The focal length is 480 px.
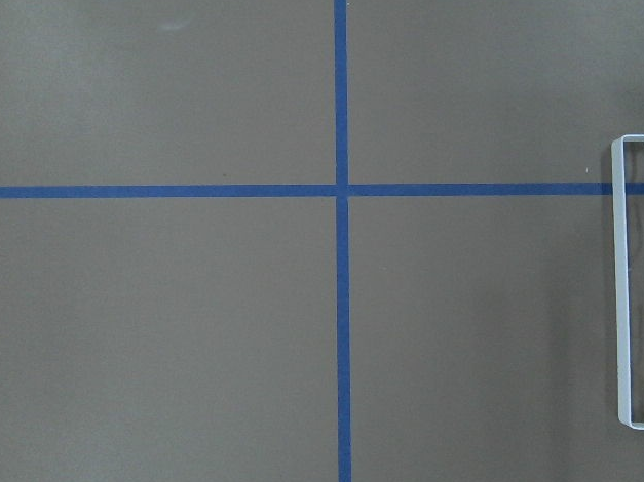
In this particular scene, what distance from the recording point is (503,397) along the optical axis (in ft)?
1.244

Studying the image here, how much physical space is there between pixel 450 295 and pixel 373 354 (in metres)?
0.078

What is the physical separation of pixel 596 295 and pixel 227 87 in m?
0.347

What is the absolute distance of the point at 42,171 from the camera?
39.8cm

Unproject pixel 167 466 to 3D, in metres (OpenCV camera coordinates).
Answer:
(-0.123, 0.180, 0.379)

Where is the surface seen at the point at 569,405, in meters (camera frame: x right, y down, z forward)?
(0.197, 0.131, 0.378)

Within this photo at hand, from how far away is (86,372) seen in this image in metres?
0.386

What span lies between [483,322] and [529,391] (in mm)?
65

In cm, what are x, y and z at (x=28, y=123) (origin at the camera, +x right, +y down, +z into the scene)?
(-24.8, -9.9, 40.1)

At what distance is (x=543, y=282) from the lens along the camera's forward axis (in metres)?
0.385

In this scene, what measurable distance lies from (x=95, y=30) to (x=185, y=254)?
0.209m

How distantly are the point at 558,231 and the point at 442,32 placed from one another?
0.191m

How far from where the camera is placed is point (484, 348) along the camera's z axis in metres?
0.382

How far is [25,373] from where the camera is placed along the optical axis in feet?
1.267

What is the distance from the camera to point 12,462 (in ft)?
1.251

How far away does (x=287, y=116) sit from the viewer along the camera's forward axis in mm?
398

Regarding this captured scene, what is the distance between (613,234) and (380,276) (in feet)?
0.631

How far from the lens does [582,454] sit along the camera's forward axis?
375mm
